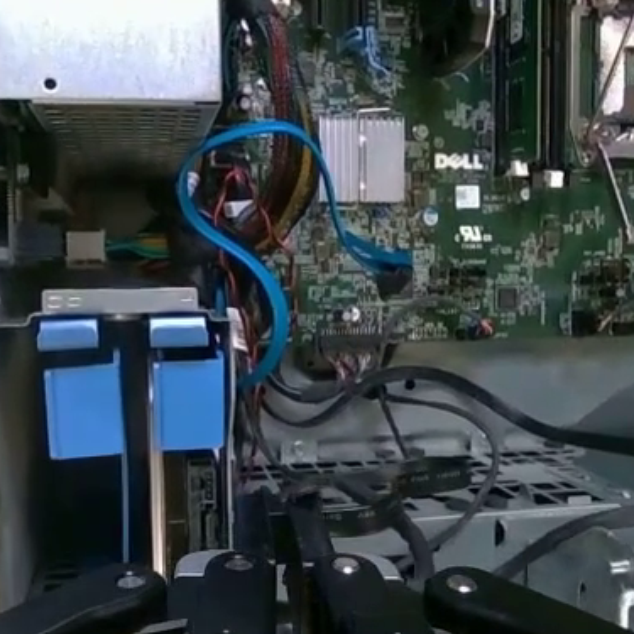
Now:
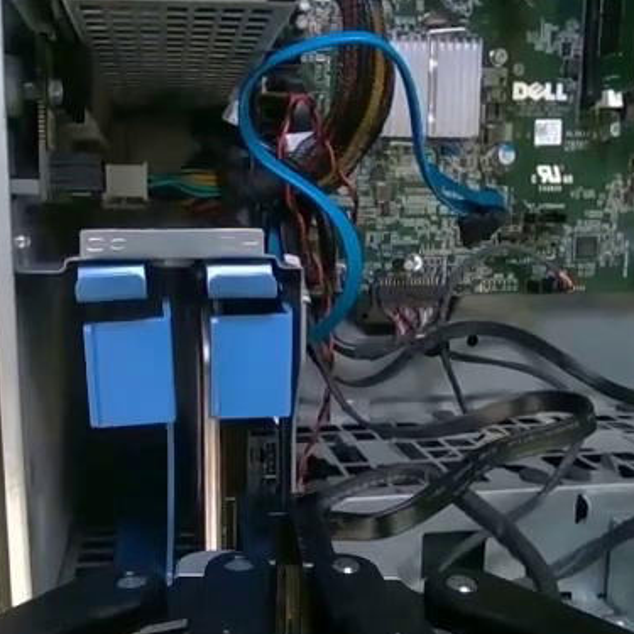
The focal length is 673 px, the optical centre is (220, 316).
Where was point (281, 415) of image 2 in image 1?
[218, 446]
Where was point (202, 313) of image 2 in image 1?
[148, 359]
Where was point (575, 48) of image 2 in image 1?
[488, 124]
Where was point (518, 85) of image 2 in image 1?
[439, 156]
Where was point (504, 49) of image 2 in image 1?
[425, 126]
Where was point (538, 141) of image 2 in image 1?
[459, 204]
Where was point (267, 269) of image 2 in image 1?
[201, 322]
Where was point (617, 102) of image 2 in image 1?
[524, 171]
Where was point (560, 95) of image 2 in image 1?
[476, 164]
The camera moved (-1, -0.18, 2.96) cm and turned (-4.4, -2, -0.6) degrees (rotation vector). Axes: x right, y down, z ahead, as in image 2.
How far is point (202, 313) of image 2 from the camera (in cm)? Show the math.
In image 1: (148, 359)
Lens distortion: small
Corrected for the turn = (148, 359) rotated by (4.4, 2, 0.6) degrees = (172, 307)
Disparity in x = 172 − 202 = -30 px
Pixels from centre = 172 − 220 = -48 px
Depth = (focal length × move right − pixels from centre × move ahead) ÷ disparity = (673 × (-1) − (-48) × 2.96) ÷ (-30) = (-673 − (-142.08)) ÷ (-30) = -530.92 ÷ (-30) = 17.7 cm
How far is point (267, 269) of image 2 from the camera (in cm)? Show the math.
In image 1: (201, 322)
Lens distortion: small
Corrected for the turn = (201, 322) rotated by (4.4, 2, 0.6) degrees = (225, 270)
Disparity in x = 225 − 267 = -42 px
Pixels from centre = 225 − 220 = 5 px
Depth = (focal length × move right − pixels from centre × move ahead) ÷ disparity = (673 × (-1) − 5 × 2.96) ÷ (-42) = (-673 − 14.8) ÷ (-42) = -687.8 ÷ (-42) = 16.4 cm
